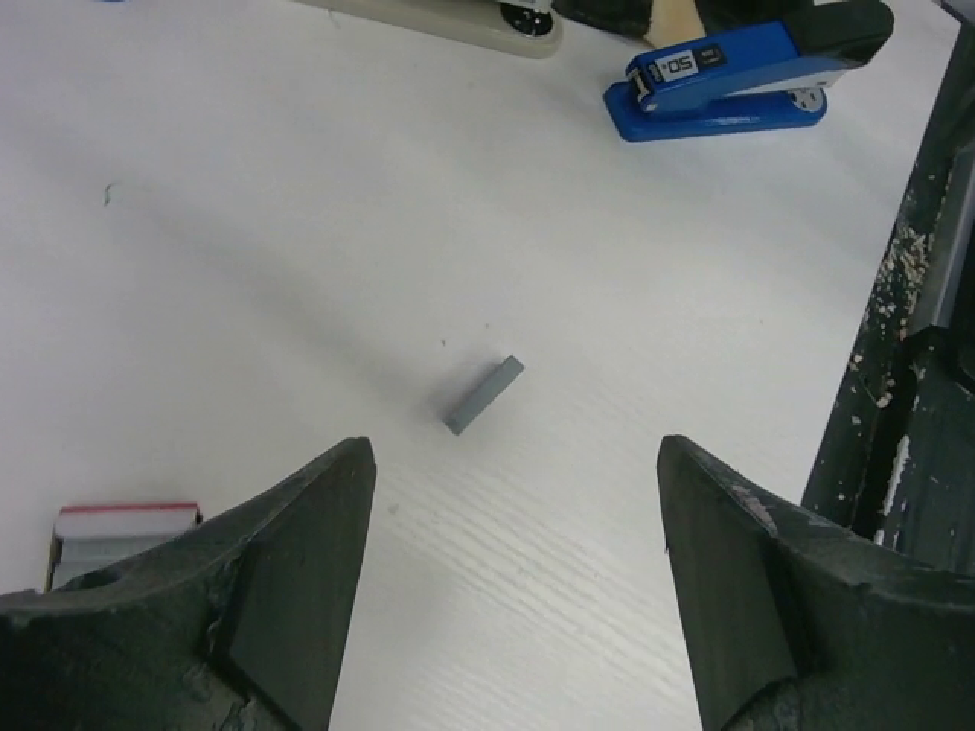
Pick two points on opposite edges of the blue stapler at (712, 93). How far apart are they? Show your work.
Real size ≈ 14.8 cm
Endpoints: (615, 120), (880, 47)
Size in the image = √((880 - 615)² + (120 - 47)²) = 275 px
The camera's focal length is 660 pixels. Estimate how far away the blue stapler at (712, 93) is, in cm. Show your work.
Distance from the camera = focal length × real size / size in the image = 660 × 14.8 / 275 = 35.5 cm
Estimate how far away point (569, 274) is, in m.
0.30
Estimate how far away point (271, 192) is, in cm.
26.8
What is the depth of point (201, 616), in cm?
6.9
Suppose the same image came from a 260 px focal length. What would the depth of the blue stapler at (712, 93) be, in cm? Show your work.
Distance from the camera = focal length × real size / size in the image = 260 × 14.8 / 275 = 14.0 cm
